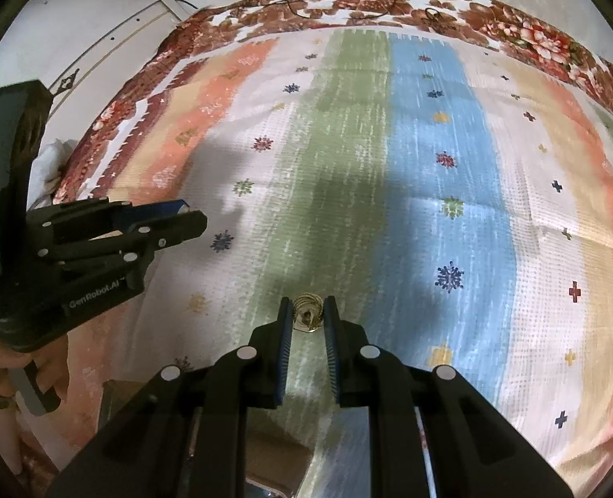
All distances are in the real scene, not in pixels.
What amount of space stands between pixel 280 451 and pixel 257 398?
11.4 centimetres

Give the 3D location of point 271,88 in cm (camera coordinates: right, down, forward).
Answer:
(-5.1, -22.9, 29.9)

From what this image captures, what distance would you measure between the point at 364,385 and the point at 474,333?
126 millimetres

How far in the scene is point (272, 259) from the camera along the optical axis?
0.20 meters

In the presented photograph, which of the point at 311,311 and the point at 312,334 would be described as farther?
the point at 312,334

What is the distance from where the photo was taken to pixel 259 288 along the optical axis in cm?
18.9

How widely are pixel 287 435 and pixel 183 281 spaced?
6.19 inches

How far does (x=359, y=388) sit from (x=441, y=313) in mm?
116

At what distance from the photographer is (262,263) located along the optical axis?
0.646 feet

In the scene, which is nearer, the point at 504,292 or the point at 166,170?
the point at 504,292

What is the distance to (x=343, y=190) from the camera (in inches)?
8.22

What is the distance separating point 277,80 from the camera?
12.05 inches

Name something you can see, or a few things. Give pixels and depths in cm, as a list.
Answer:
- gold earring [307, 311]: 12.6 cm

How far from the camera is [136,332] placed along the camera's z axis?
19.2 centimetres

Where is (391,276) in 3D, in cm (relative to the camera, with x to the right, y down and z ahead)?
(6.2, 2.0, 17.3)

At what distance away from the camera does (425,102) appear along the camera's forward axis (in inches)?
9.21

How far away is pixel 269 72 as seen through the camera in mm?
323

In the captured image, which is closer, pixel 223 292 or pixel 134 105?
pixel 223 292
